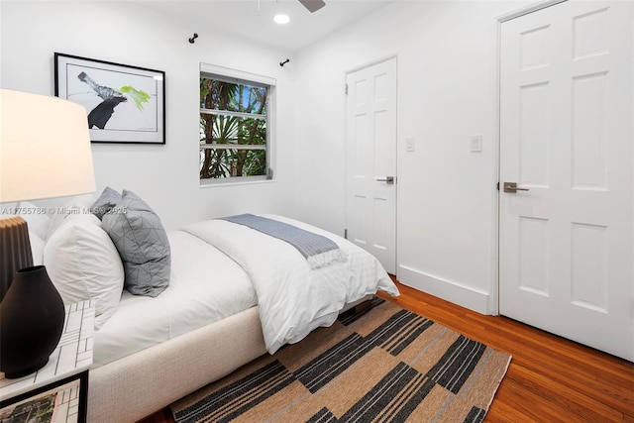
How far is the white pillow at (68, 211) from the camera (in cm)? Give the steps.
Edges: (47, 226), (95, 196)
Actual size ≈ 35.3 cm
Size in the image = sqrt((95 - 47)^2 + (226 - 196)^2) = 57 px
Focal length ≈ 310 px
Depth = focal length * actual size / size in the image = 310 * 35.3 / 57 = 192.0 cm
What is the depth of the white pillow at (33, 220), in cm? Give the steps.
Edges: (18, 208), (48, 228)
Actual size ≈ 22.8 cm
Size in the image = sqrt((48 - 18)^2 + (228 - 208)^2) = 36 px
Depth = focal length * actual size / size in the image = 310 * 22.8 / 36 = 196.3 cm
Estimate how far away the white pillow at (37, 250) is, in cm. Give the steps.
Edges: (30, 231), (36, 265)
Actual size ≈ 15.9 cm
Size in the image = sqrt((36 - 30)^2 + (265 - 231)^2) = 35 px
Depth = focal length * actual size / size in the image = 310 * 15.9 / 35 = 140.8 cm
